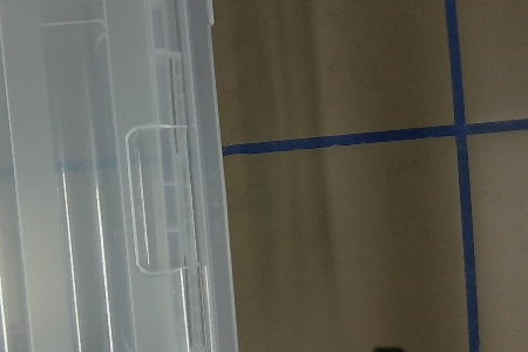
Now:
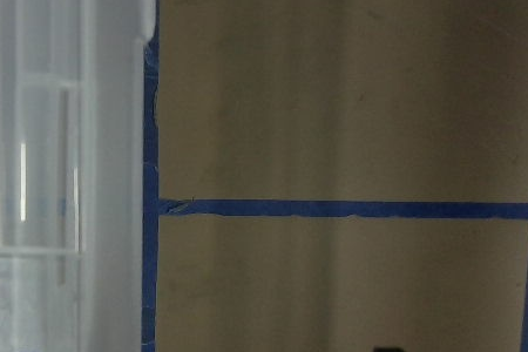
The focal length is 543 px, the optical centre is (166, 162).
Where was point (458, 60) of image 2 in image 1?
[390, 36]
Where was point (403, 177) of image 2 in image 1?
[364, 116]
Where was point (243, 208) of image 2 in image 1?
[262, 147]
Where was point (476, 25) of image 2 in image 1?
[399, 13]
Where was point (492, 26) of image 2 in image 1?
[409, 12]
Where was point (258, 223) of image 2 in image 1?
[273, 157]
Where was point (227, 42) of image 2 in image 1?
[239, 42]
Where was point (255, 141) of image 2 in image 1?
[264, 103]
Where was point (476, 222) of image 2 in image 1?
[418, 141]
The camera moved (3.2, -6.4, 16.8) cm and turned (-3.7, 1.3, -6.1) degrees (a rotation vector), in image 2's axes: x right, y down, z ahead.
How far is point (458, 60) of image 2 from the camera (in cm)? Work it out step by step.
Match in image 1: (390, 36)
Lens distortion: small
With the camera's turn undone = (390, 36) rotated by (3.7, -1.3, 6.1) degrees = (393, 24)
Shift in x = 393 - 458 = -65 px
Pixels from centre = 393 - 166 = 227 px
Depth = (focal length · move right - pixels from centre · move ahead) / shift = (543 · 3.2 - 227 · 16.8) / (-65) = (1737.6 - 3813.6) / (-65) = -2076 / (-65) = 31.9 cm
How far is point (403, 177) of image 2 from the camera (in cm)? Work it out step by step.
Match in image 1: (364, 116)
Lens distortion: small
With the camera's turn undone = (364, 116) rotated by (3.7, -1.3, 6.1) degrees = (357, 102)
Shift in y = 102 - 177 = -75 px
Pixels from centre = 102 - 162 = -60 px
Depth = (focal length · move down - pixels from centre · move ahead) / shift = (543 · (-6.4) - (-60) · 16.8) / (-75) = (-3475.2 - (-1008)) / (-75) = -2467.2 / (-75) = 32.9 cm
